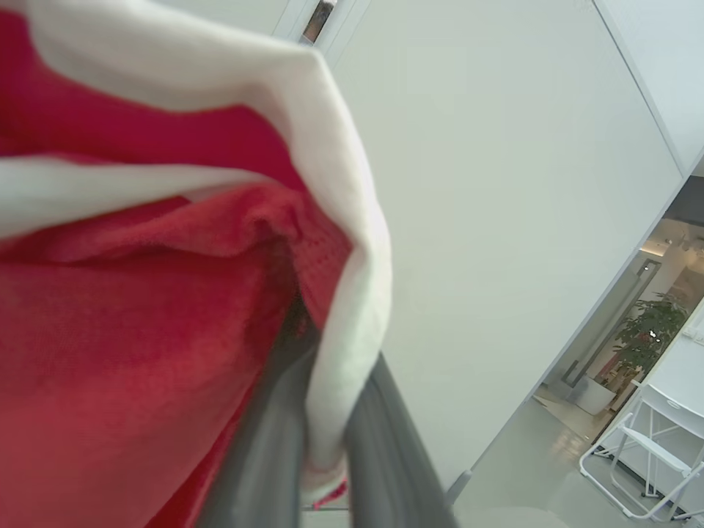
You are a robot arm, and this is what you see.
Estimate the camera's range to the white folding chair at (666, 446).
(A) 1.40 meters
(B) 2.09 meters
(B) 2.09 meters
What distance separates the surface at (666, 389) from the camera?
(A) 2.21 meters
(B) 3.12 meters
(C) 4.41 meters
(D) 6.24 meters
(A) 2.21 meters
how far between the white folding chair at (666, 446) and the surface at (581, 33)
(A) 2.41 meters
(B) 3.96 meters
(A) 2.41 meters
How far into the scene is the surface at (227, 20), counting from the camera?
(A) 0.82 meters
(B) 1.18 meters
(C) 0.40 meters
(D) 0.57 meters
(C) 0.40 meters
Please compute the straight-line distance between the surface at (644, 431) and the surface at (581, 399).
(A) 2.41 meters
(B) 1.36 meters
(B) 1.36 meters
